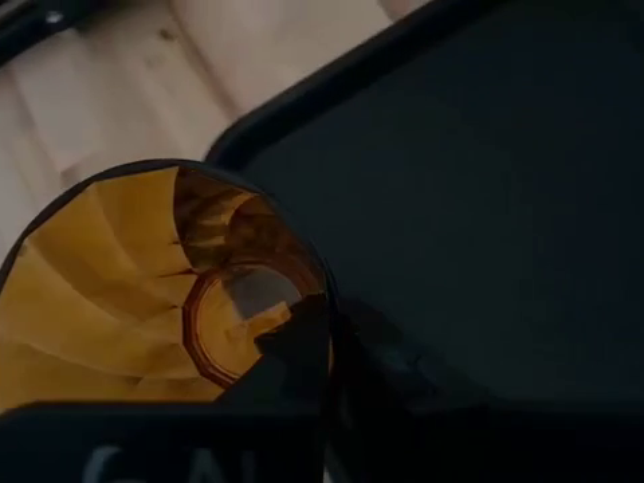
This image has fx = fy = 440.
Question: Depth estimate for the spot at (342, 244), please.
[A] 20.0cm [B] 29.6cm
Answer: [B] 29.6cm

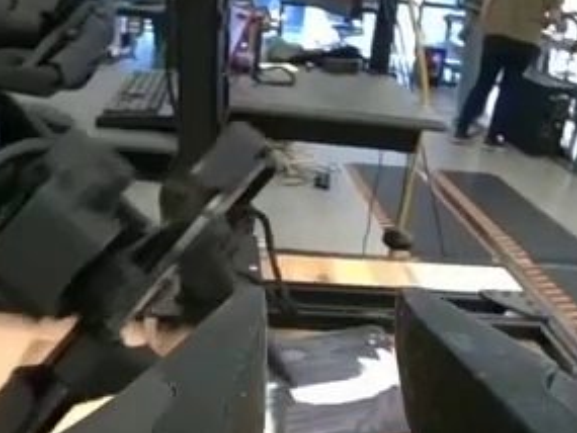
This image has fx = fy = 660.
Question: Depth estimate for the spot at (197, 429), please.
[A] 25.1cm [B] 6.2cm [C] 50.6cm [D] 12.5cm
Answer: [B] 6.2cm

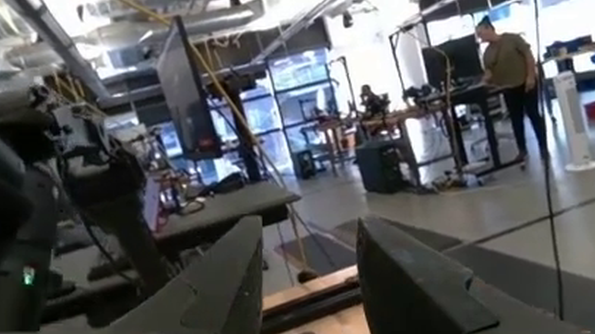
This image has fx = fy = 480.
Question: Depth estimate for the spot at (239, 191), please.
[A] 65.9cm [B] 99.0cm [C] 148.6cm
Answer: [C] 148.6cm

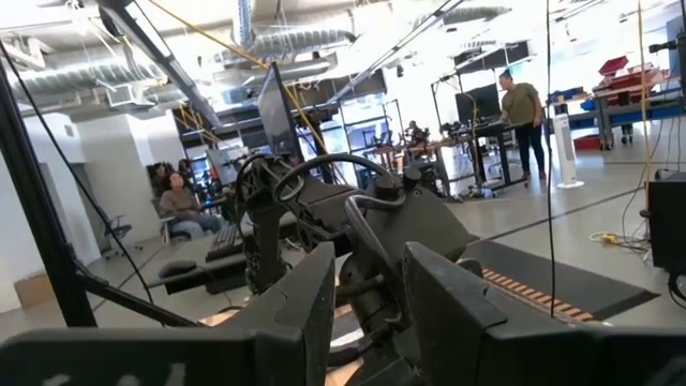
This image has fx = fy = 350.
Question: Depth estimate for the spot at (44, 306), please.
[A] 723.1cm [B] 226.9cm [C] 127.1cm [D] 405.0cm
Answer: [D] 405.0cm

